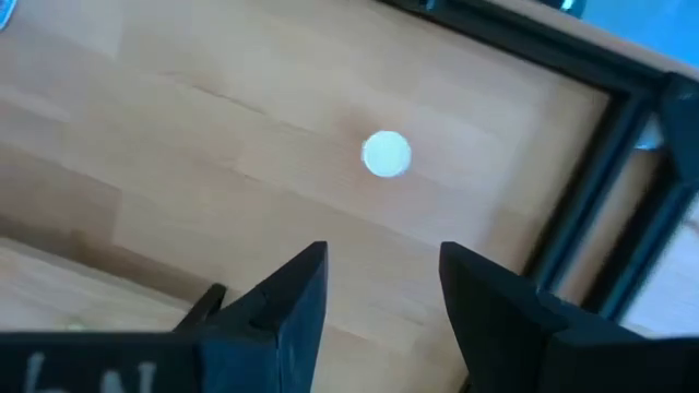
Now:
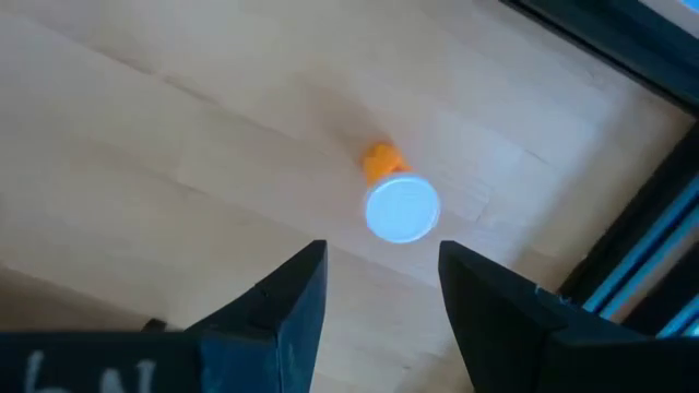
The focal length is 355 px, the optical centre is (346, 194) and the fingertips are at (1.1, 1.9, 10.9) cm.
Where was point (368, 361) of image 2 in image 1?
[385, 317]
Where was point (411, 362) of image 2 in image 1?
[422, 318]
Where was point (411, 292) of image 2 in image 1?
[415, 251]
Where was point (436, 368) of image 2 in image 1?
[444, 323]
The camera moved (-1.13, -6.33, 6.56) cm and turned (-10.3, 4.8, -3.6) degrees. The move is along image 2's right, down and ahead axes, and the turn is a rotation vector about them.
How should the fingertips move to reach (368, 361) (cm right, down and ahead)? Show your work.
Match in image 1: (385, 317)
Lens distortion: small
With the camera's turn undone = (385, 317) rotated by (10.3, -4.8, 3.6) degrees = (349, 250)
Parallax in y = 250 - 361 = -111 px
Pixels from centre = 250 - 194 = 56 px
Depth = (focal length · move down - pixels from centre · move ahead) / parallax = (355 · (-6.33) - 56 · 6.56) / (-111) = (-2247.15 - 367.36) / (-111) = -2614.51 / (-111) = 23.6 cm
Right of the camera = (x - centre x) · depth / focal length = (368 - 346) · 23.6 / 355 = 1.5 cm
Down from the camera = (y - centre y) · depth / focal length = (361 - 194) · 23.6 / 355 = 11.1 cm
From the fingertips = (right, down, depth) - fingertips = (1.5, 11.1, 23.6) - (1.1, 1.9, 10.9) = (0.4, 9.2, 12.7) cm
Would closing now pinch that exact spot? no
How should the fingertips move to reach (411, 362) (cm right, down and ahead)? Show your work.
Match in image 1: (422, 318)
Lens distortion: small
With the camera's turn undone = (422, 318) rotated by (10.3, -4.8, 3.6) degrees = (383, 252)
Parallax in y = 252 - 362 = -110 px
Pixels from centre = 252 - 194 = 58 px
Depth = (focal length · move down - pixels from centre · move ahead) / parallax = (355 · (-6.33) - 58 · 6.56) / (-110) = (-2247.15 - 380.48) / (-110) = -2627.63 / (-110) = 23.9 cm
Right of the camera ≈ 4.4 cm
Down from the camera ≈ 11.5 cm
From the fingertips = (right, down, depth) - fingertips = (4.4, 11.5, 23.9) - (1.1, 1.9, 10.9) = (3.3, 9.6, 13.0) cm
Would closing now pinch that exact spot? no
